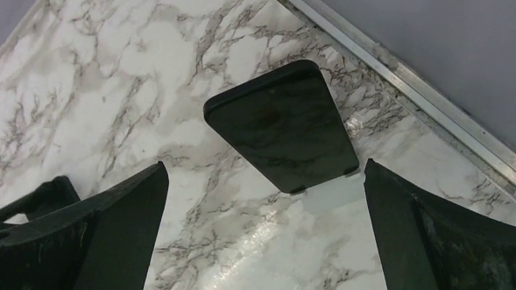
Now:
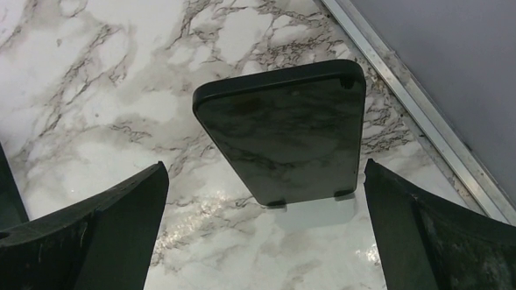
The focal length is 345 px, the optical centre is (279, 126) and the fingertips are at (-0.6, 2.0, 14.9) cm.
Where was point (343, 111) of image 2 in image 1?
[318, 101]
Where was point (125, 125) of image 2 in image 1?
[167, 154]
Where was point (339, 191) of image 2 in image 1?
[347, 169]
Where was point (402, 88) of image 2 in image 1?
[391, 73]
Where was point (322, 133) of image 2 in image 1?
[315, 124]
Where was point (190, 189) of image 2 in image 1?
[228, 196]
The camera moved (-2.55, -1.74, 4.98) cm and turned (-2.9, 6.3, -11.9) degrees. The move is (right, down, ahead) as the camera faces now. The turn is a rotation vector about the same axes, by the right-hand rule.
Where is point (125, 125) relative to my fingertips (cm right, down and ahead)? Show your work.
Match in image 1: (167, 154)
Lens distortion: small
Without the rotation = (167, 154) rotated by (2.9, -6.3, 11.9) degrees = (122, 109)
Parallax in y = 109 - 125 = -16 px
Pixels from centre = 109 - 126 = -17 px
Depth = (focal length * move down - pixels from centre * move ahead) / parallax = (345 * (-1.74) - (-17) * 4.98) / (-16) = (-600.3 - (-84.66)) / (-16) = -515.64 / (-16) = 32.2 cm
Right of the camera = (x - centre x) * depth / focal length = (125 - 279) * 32.2 / 345 = -14.4 cm
Down from the camera = (y - centre y) * depth / focal length = (125 - 126) * 32.2 / 345 = -0.1 cm
Offset = (right, down, depth) - fingertips = (-14.4, -0.1, 32.2) - (-0.6, 2.0, 14.9) = (-13.8, -2.1, 17.3) cm
Would the fingertips close on that exact spot? no
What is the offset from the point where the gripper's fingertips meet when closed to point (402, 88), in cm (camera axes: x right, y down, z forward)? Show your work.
Match in image 1: (391, 73)
Lens distortion: small
Without the rotation = (391, 73) rotated by (2.9, -6.3, 11.9) degrees = (361, 77)
Parallax in x = 361 - 402 = -41 px
Pixels from centre = 361 - 279 = 82 px
Depth = (focal length * move right - pixels from centre * move ahead) / parallax = (345 * (-2.55) - 82 * 4.98) / (-41) = (-879.75 - 408.36) / (-41) = -1288.11 / (-41) = 31.4 cm
Right of the camera = (x - centre x) * depth / focal length = (402 - 279) * 31.4 / 345 = 11.2 cm
Down from the camera = (y - centre y) * depth / focal length = (88 - 126) * 31.4 / 345 = -3.5 cm
Offset = (right, down, depth) - fingertips = (11.2, -3.5, 31.4) - (-0.6, 2.0, 14.9) = (11.8, -5.5, 16.5) cm
Would the fingertips close on that exact spot? no
